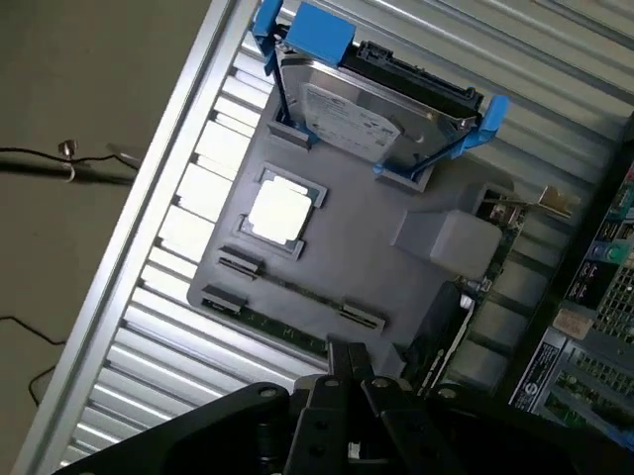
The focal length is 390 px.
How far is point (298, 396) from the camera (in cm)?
11.0
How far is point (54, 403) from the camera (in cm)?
34.5
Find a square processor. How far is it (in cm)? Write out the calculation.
Position in the image: (279, 210)
Edge pixels: (268, 238), (291, 182)
Apparent span = √((291 − 268)² + (238 − 182)²) = 61 px
Real span ≈ 4.8 cm
Depth = focal length × real span / apparent span = 390 × 4.8 / 61 = 30.7 cm
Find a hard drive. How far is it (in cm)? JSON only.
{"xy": [367, 113], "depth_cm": 20.6}
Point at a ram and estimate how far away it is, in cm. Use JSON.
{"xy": [281, 332], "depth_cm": 32.0}
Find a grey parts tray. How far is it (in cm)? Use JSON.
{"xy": [396, 287], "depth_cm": 32.9}
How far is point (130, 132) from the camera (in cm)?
116.0
